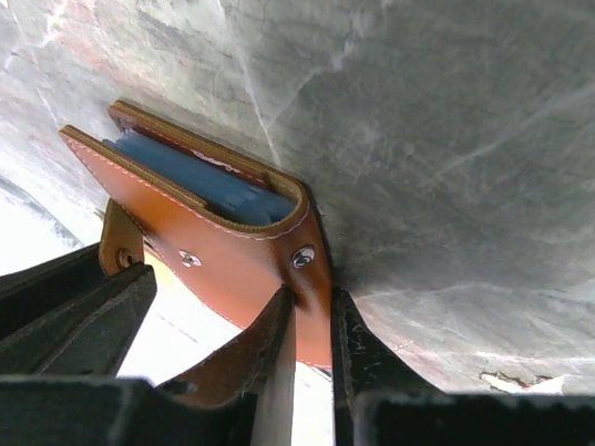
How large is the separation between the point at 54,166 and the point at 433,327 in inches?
9.29

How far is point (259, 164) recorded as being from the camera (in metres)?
0.117

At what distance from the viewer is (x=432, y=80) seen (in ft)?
0.213

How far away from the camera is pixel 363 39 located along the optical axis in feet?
0.220

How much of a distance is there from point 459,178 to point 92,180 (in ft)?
0.708

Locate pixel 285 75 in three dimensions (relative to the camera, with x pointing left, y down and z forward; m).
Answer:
(0.002, -0.026, 0.085)

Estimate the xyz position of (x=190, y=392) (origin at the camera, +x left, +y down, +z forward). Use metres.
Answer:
(0.016, 0.025, 0.071)

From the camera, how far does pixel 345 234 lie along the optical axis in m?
0.120

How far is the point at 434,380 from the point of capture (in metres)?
0.172

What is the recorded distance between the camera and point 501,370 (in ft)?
0.419

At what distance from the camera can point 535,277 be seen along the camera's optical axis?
8.5 cm

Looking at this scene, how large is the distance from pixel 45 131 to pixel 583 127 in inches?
8.92

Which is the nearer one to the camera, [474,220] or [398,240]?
[474,220]

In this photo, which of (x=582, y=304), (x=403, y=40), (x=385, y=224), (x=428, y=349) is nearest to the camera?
(x=403, y=40)

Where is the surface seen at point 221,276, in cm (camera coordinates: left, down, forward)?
(2.5, 1.8, 15.9)

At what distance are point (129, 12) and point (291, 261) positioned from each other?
0.064 metres

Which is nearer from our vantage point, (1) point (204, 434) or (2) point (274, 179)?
(1) point (204, 434)

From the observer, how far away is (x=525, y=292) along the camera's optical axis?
0.091 m

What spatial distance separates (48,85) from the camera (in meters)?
0.170

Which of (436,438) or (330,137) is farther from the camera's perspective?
(330,137)

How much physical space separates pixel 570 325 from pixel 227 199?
8.1cm

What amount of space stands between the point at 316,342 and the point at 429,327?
0.047m

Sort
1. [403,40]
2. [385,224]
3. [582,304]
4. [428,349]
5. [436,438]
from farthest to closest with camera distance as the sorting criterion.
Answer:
[428,349] → [385,224] → [582,304] → [403,40] → [436,438]
